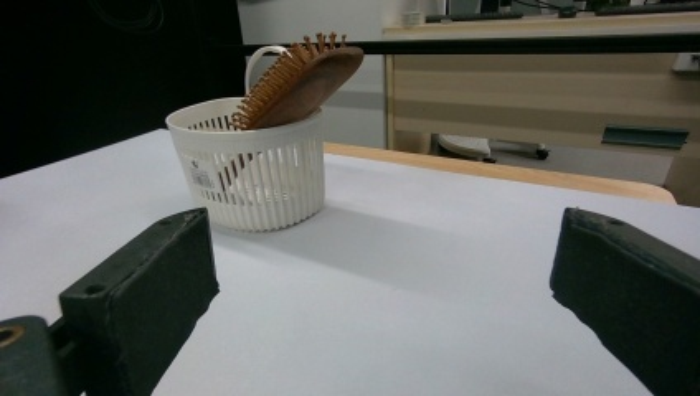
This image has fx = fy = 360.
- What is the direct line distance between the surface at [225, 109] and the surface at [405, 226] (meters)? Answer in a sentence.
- A string stretched from the surface at [225, 109] to the surface at [405, 226] would measure 0.246 m.
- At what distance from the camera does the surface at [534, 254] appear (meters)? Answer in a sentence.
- The distance between the camera and the surface at [534, 254] comes out to 0.282 m.
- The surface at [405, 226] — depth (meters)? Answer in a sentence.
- Relative to the camera, the surface at [405, 226] sits at a depth of 0.331 m.
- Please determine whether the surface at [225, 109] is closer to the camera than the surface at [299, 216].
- no
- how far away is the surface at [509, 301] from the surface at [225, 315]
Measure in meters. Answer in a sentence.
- The surface at [509, 301] lies at a distance from the surface at [225, 315] of about 0.192 m.
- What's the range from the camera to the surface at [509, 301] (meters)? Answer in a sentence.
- The range from the camera to the surface at [509, 301] is 0.239 m.
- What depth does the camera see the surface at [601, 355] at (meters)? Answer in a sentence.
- Along the camera's viewing axis, the surface at [601, 355] is 0.197 m out.
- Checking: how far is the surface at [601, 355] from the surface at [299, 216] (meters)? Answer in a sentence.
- The distance of the surface at [601, 355] from the surface at [299, 216] is about 0.249 m.
